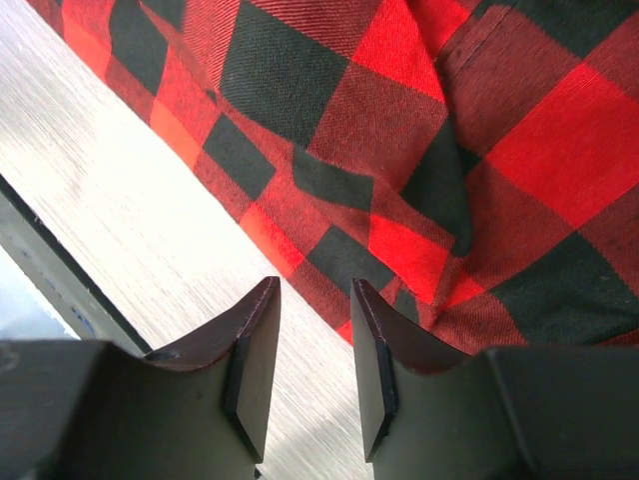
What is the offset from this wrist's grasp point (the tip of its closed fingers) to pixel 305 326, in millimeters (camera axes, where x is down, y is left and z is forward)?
(36, 7, 95)

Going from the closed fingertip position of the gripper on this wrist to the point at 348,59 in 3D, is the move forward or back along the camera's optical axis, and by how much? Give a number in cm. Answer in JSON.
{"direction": "back", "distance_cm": 2.0}

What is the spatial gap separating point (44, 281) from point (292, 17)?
18.65 inches

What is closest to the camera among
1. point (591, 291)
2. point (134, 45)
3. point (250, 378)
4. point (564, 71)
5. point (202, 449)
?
point (202, 449)

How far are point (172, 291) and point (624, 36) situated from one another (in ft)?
1.003

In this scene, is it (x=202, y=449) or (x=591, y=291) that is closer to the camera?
(x=202, y=449)

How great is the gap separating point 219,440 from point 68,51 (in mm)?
284

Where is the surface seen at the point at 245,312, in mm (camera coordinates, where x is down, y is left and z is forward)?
(20, 20, 106)

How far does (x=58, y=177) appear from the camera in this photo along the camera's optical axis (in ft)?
1.097

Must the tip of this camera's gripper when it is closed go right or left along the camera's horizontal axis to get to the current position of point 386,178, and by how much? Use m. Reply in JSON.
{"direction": "right", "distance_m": 0.028}

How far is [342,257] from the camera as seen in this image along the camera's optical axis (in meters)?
0.187

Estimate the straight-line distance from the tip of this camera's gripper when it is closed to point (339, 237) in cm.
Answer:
4.0

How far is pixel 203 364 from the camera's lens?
0.064 meters

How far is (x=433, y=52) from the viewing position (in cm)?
13.0

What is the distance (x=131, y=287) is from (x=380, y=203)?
0.916 ft

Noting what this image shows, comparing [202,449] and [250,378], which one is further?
[250,378]

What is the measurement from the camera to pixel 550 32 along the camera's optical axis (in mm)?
108

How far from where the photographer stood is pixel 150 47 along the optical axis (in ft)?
0.609

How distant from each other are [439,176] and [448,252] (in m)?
0.030

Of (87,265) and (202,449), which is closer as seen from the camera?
(202,449)

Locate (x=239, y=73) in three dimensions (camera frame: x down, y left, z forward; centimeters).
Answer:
(-6.0, 3.0, 14.0)

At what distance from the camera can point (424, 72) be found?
129 millimetres

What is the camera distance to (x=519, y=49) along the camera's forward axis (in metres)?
0.115

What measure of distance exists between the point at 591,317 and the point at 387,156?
0.291 ft

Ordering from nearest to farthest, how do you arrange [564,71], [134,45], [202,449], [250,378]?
1. [202,449]
2. [250,378]
3. [564,71]
4. [134,45]

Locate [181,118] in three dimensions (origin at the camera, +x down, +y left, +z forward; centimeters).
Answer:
(-6.1, 7.1, 19.7)

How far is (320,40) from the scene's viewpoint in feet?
0.416
